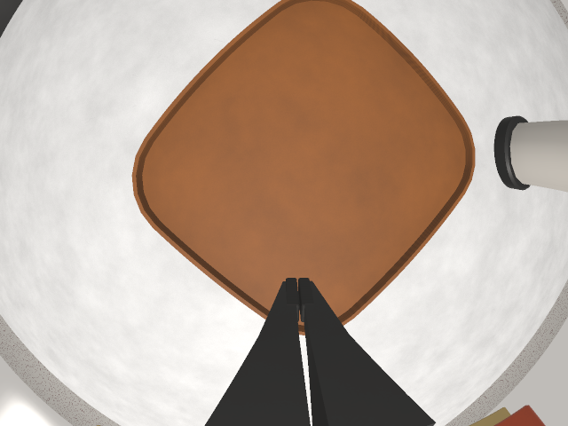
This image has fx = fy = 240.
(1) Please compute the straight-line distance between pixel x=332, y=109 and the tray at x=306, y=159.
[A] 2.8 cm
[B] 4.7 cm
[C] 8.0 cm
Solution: [B] 4.7 cm
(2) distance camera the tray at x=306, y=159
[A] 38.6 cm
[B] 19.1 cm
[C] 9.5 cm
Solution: [B] 19.1 cm
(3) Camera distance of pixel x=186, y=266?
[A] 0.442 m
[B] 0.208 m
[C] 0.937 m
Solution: [B] 0.208 m
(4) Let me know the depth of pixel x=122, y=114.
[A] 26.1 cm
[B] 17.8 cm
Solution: [B] 17.8 cm
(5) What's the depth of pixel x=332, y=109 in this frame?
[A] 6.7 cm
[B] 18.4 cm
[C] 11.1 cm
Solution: [B] 18.4 cm
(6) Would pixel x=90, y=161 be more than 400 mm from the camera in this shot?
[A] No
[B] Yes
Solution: [A] No
